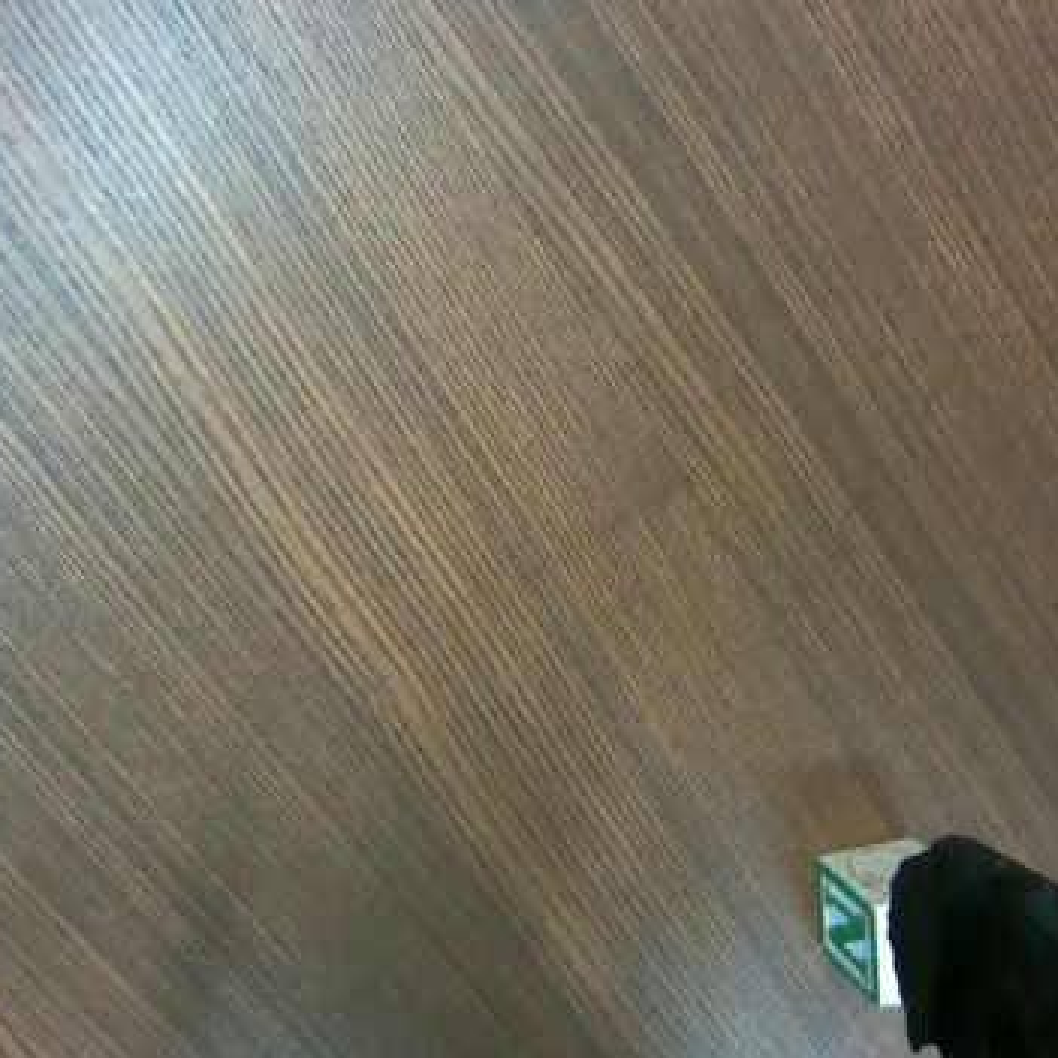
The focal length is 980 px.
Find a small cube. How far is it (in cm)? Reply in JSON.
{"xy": [857, 872], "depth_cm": 26.4}
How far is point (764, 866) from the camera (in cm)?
27.3
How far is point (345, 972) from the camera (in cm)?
25.8
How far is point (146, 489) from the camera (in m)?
0.235
